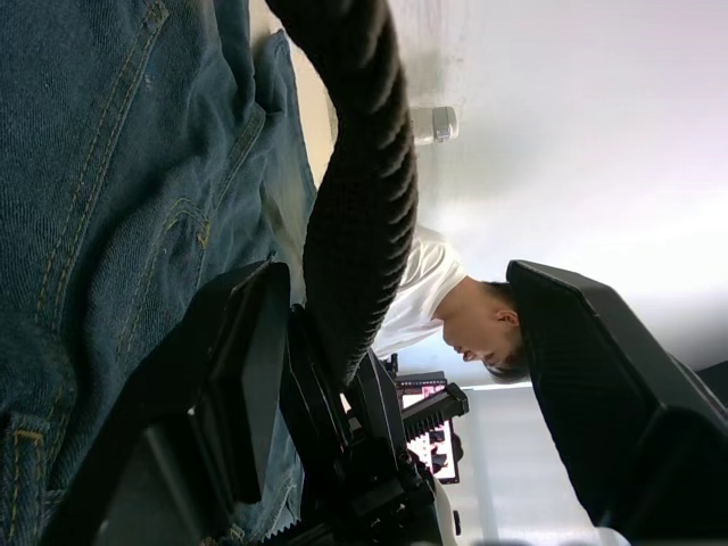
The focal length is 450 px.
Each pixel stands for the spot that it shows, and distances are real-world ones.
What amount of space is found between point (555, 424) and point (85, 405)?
0.14 metres

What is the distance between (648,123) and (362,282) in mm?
946

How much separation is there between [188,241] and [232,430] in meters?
0.17

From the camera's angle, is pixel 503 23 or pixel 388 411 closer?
pixel 388 411

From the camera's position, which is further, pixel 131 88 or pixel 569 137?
pixel 569 137

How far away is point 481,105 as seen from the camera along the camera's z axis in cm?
77.6

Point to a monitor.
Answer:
(416, 447)

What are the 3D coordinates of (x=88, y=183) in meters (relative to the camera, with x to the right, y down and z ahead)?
(-0.092, -0.030, 0.149)

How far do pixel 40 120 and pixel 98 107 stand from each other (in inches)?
1.10

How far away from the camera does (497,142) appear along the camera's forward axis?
0.85 metres

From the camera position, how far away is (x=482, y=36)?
0.67 metres

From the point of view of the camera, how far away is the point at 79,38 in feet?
0.47

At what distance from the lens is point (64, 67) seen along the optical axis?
13.7cm

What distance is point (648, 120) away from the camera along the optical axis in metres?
0.81

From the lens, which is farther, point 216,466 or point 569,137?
point 569,137

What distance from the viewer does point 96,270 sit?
0.15 m

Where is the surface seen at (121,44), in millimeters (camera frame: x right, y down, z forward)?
(-89, -84, 163)

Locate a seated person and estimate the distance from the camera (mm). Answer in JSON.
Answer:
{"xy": [454, 307], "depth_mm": 940}

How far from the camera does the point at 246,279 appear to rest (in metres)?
0.08
